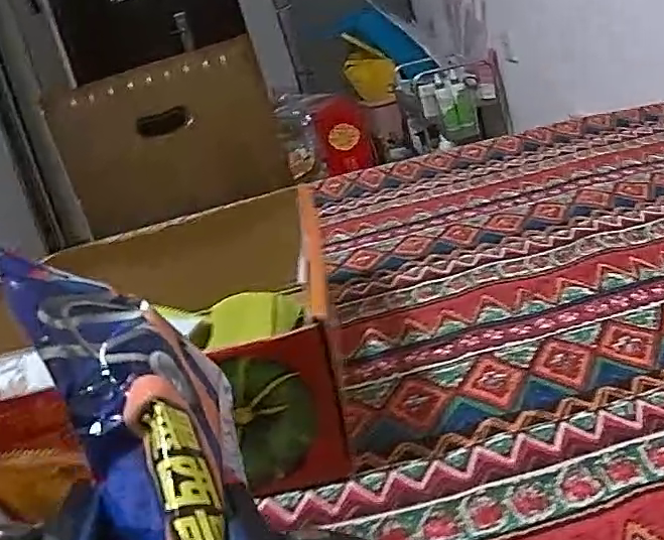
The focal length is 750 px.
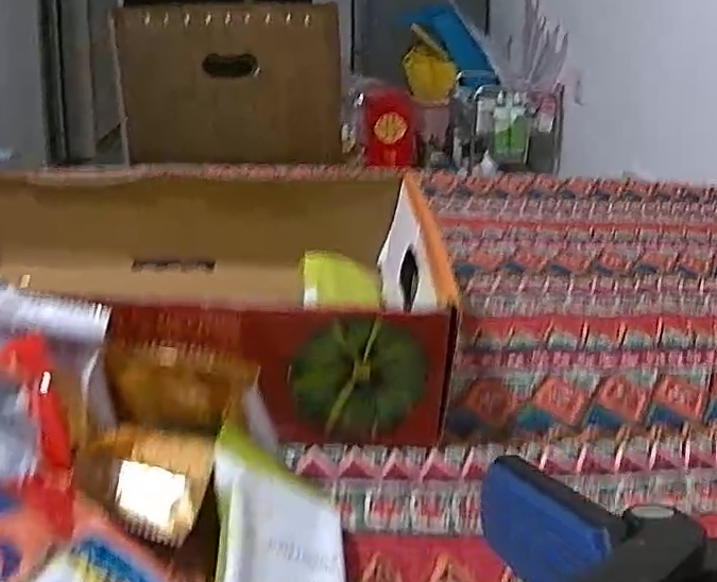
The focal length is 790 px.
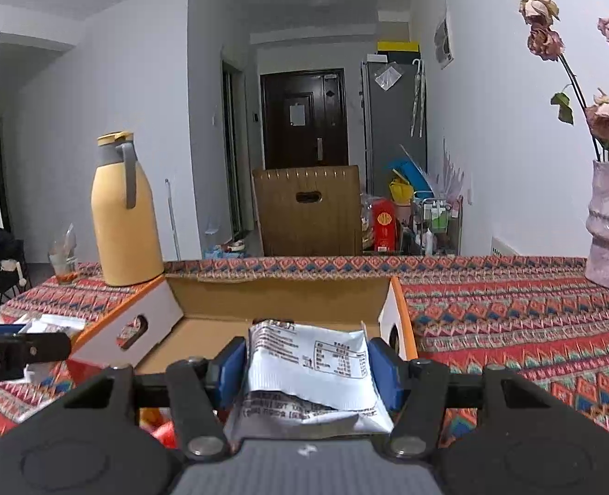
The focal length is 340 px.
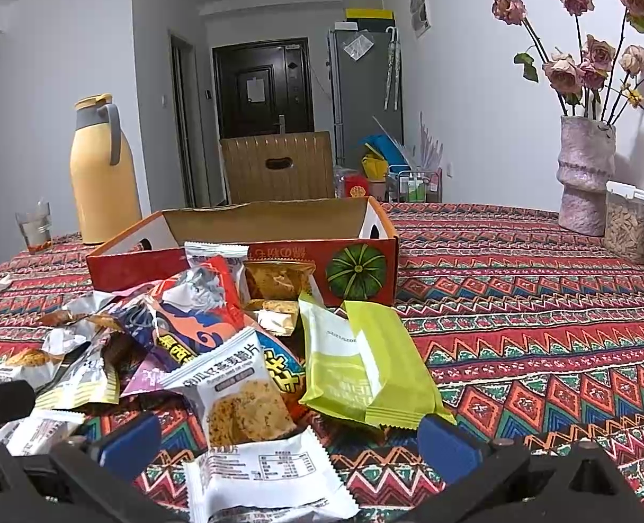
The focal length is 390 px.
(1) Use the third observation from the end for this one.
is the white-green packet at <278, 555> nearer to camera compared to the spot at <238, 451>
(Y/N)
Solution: Y.
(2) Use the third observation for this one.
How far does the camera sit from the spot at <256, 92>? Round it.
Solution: About 4.5 m.
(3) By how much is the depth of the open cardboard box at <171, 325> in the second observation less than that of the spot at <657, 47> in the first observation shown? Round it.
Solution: 0.8 m.
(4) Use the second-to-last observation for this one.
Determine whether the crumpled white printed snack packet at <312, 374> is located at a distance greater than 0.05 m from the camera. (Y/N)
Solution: Y.
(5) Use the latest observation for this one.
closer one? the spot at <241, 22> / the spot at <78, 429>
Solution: The spot at <78, 429>.
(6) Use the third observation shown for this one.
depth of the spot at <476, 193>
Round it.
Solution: About 1.7 m.
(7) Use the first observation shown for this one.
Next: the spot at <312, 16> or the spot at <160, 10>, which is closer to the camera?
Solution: The spot at <312, 16>.
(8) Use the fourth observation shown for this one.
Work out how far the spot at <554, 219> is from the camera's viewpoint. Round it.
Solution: About 0.8 m.
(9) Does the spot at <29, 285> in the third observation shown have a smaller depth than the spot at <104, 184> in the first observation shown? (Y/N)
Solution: N.
